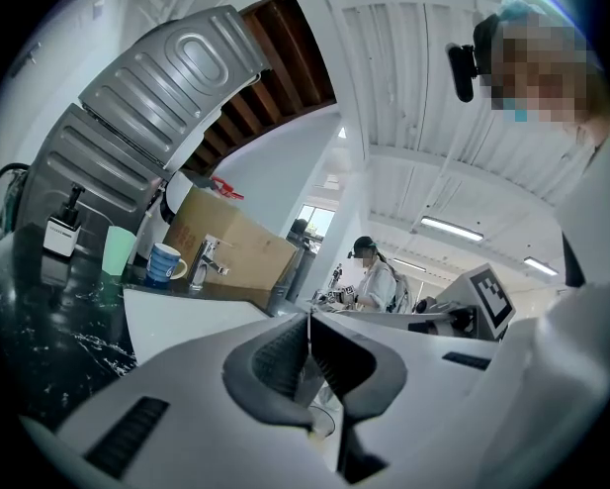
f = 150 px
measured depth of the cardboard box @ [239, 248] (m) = 0.57
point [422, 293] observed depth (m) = 4.36
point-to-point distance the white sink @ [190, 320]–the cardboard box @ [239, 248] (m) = 0.35
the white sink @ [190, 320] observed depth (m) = 0.26
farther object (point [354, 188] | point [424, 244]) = point [424, 244]
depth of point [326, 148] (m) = 1.22
